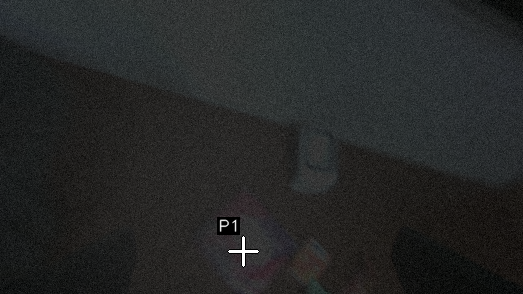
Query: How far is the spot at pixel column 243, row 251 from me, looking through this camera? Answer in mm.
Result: 402 millimeters.
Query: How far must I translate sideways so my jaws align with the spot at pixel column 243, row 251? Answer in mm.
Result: Left by 29 millimeters.
